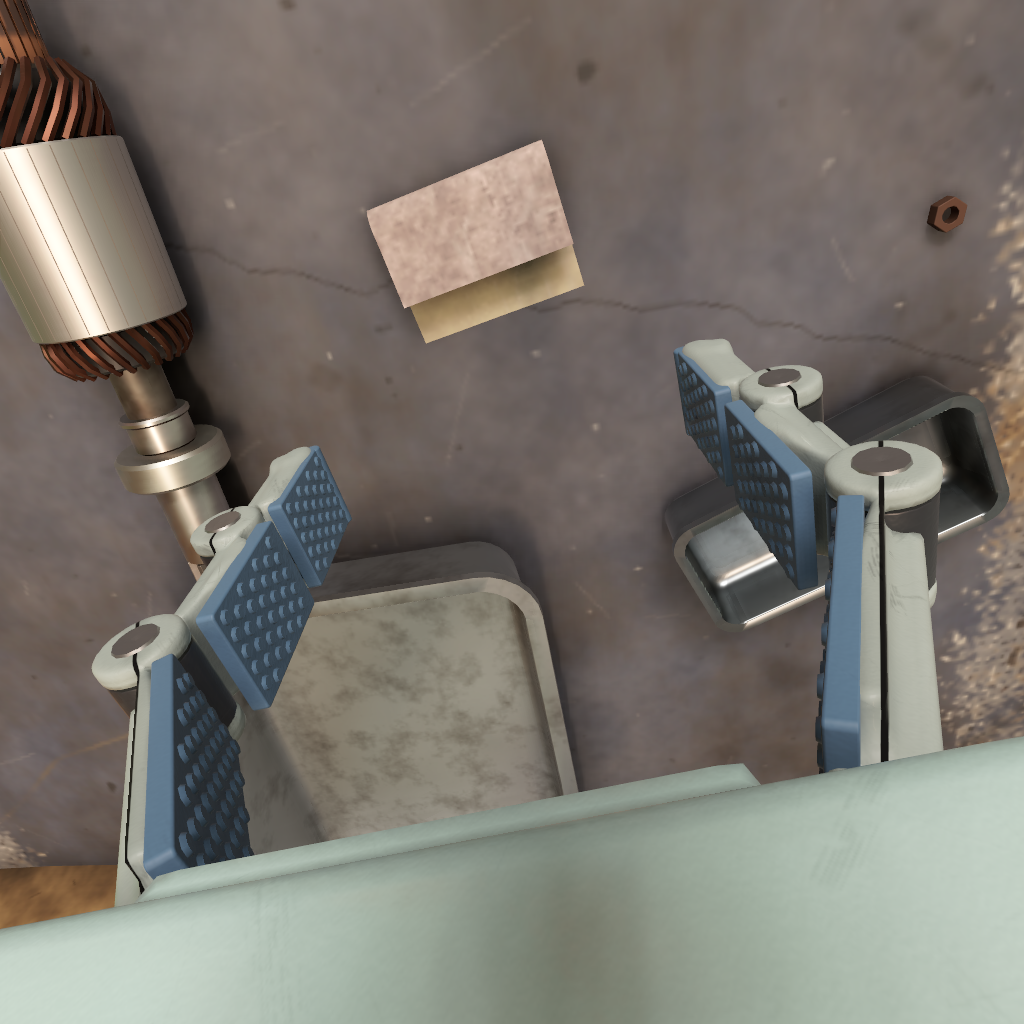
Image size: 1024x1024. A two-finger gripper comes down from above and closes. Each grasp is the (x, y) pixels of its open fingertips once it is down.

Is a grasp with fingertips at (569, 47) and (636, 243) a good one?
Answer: No

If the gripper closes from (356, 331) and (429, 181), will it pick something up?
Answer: No

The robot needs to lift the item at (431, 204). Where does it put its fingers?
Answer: [[441, 143], [497, 299]]

